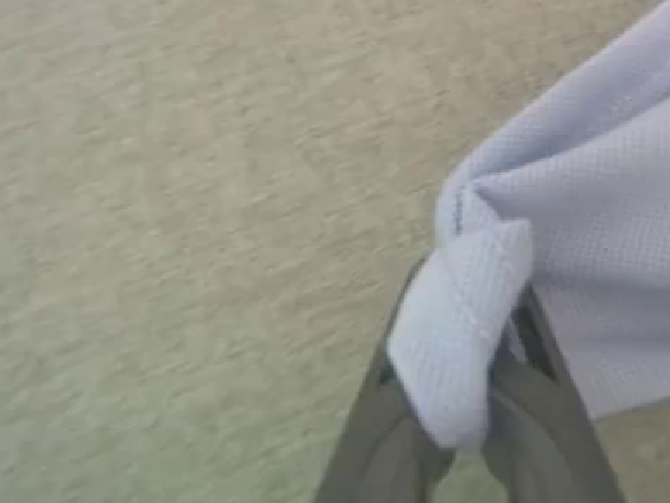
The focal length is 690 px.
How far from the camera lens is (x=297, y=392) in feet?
0.41

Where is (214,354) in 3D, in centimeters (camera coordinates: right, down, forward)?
(-2.0, 1.7, 12.9)

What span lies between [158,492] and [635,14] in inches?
4.95

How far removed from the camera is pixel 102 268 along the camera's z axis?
0.14 m

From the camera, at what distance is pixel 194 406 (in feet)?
0.42

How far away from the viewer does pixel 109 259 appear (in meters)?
0.14

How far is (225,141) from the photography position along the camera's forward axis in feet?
0.47

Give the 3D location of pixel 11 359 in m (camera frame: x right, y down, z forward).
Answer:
(-0.055, 0.018, 0.137)

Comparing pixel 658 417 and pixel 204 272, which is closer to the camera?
pixel 658 417

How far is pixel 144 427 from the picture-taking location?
5.04 inches

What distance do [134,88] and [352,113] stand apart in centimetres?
4.7

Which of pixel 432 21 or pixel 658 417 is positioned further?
pixel 432 21

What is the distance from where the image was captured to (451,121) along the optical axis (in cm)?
13.4

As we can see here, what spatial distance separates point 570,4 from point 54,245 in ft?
0.37

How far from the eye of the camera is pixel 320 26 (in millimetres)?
149

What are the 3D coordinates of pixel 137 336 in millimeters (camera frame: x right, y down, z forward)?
(-34, 14, 133)

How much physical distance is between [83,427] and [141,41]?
7.9 centimetres

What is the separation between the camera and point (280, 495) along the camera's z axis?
11.9 centimetres

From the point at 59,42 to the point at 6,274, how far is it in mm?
52

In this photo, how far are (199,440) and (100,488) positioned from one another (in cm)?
1.7
